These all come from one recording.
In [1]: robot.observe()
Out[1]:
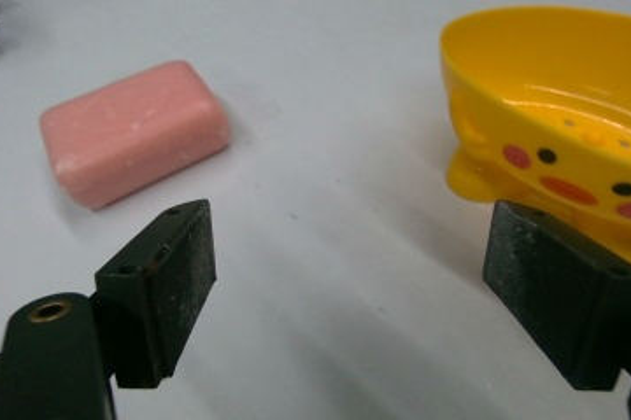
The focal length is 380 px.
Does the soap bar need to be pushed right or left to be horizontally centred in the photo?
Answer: right
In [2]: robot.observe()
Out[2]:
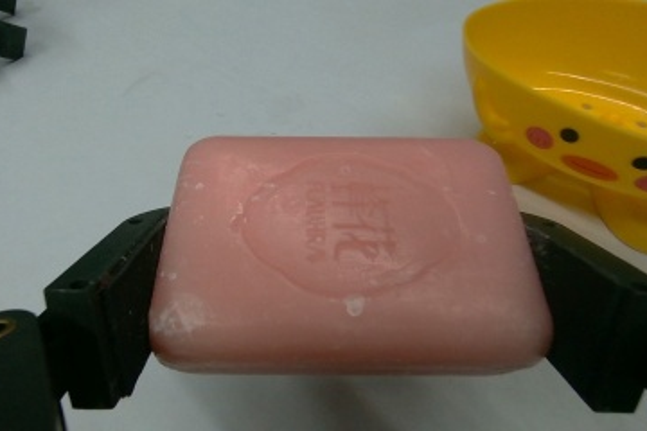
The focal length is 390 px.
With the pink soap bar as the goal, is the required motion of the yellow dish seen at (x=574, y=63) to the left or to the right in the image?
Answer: left
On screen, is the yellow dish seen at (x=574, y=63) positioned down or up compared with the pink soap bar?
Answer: up
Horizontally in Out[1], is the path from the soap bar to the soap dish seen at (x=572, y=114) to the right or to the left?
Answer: right
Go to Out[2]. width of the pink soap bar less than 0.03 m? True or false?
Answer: false
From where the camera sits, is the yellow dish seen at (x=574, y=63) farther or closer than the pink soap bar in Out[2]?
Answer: farther
